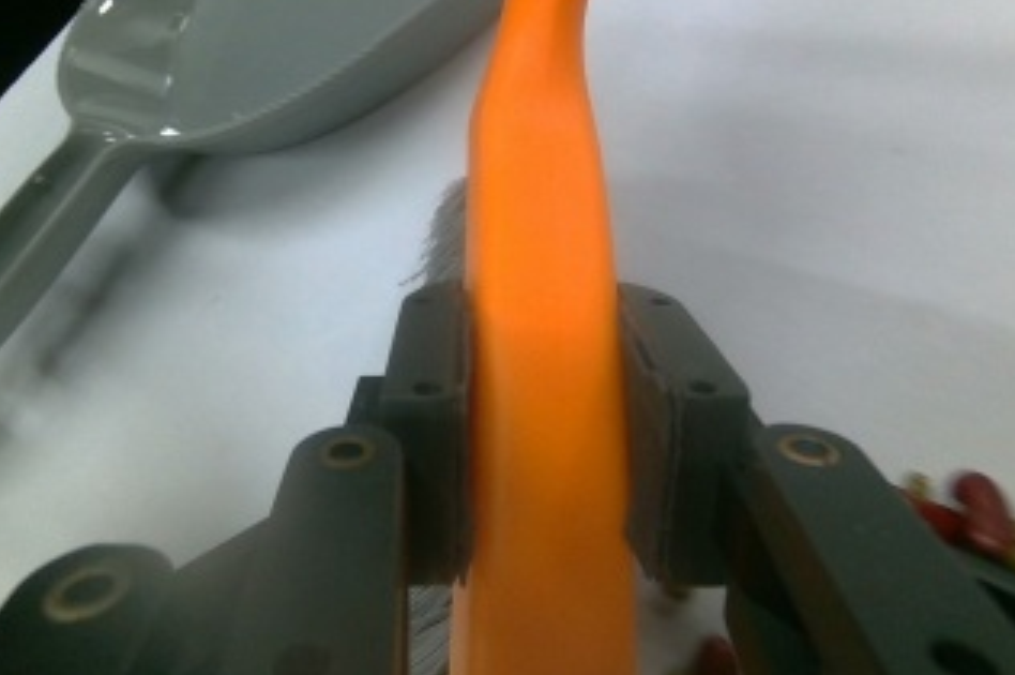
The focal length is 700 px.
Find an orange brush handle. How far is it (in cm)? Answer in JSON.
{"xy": [544, 628], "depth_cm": 7.1}
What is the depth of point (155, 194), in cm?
25.0
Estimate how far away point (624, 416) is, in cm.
8.4
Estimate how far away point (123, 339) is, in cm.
22.1
